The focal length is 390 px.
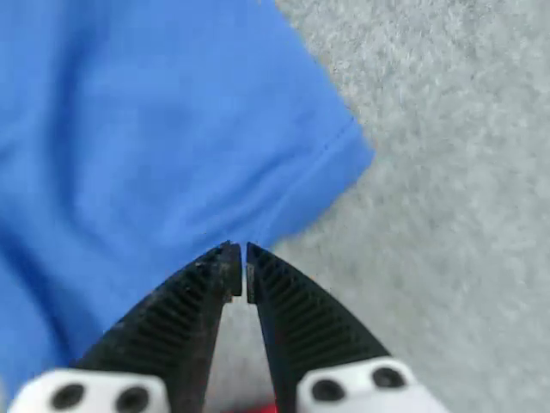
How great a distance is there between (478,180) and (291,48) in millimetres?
152

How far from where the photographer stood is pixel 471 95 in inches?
9.50

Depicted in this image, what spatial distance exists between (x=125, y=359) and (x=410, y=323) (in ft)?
0.751

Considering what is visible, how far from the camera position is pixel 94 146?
187 mm

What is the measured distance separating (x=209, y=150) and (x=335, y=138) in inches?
2.74

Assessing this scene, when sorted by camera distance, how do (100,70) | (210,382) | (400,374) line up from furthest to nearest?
1. (210,382)
2. (100,70)
3. (400,374)

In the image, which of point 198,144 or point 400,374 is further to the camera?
point 198,144

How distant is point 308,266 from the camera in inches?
9.24

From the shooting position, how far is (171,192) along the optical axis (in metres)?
0.200

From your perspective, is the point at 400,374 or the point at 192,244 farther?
the point at 192,244

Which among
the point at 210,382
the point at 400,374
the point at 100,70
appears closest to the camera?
the point at 400,374

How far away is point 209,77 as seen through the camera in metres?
0.193

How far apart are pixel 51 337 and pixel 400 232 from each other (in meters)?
0.206

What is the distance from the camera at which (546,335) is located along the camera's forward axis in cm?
31.9

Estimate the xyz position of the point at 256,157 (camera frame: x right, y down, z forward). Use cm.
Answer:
(-0.7, -2.3, 20.6)

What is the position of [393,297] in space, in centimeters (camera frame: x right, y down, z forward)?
(8.1, 6.4, 25.8)

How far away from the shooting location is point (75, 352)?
0.673 feet

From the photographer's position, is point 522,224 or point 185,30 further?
point 522,224

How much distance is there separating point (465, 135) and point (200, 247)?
0.580 ft

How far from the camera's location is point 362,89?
8.65 inches

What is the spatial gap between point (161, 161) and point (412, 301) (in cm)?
18.7

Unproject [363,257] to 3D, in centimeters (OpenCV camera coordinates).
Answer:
(5.9, 3.6, 24.4)

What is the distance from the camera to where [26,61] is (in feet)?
0.561
